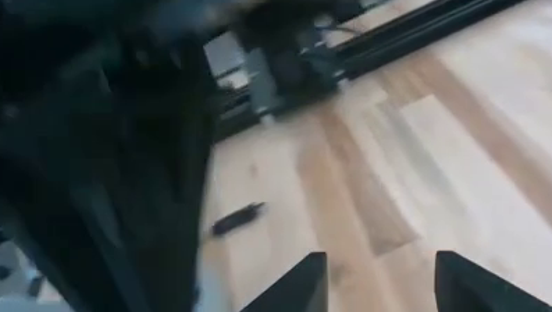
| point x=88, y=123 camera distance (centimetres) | 12 |
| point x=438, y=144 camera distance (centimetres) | 43 |
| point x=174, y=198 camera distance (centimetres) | 13 |
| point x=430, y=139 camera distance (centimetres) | 44 |
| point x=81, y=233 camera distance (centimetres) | 15 |
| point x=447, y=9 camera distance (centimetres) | 60 |
